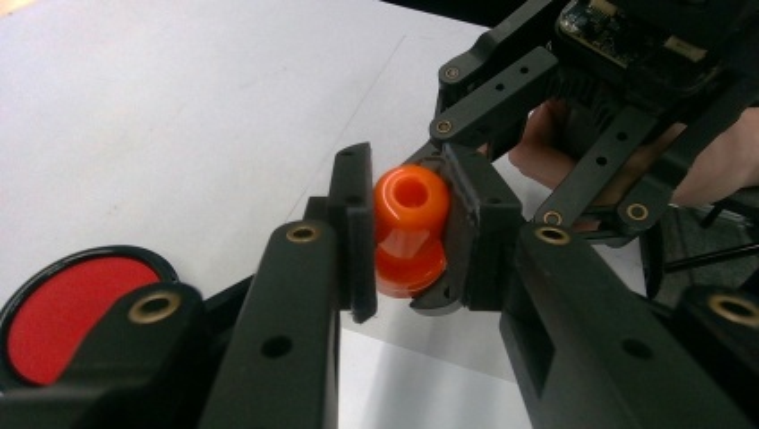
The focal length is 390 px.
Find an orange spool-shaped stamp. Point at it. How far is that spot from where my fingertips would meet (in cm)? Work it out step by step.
Where the fingertips would meet: at (396, 197), depth ≈ 10.8 cm
Orange spool-shaped stamp: at (412, 201), depth ≈ 10.1 cm
Forward = object depth − fingertip depth = 10.1 − 10.8 = -0.7 cm
Right of the fingertips ≈ 0.4 cm
Down from the fingertips ≈ 0.1 cm
Total distance = √(forward² + right² + down²) = √((-0.7)² + 0.4² + 0.1²) = 0.8 cm
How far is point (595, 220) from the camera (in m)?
0.117
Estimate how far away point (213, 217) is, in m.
0.212
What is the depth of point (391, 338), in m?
0.181
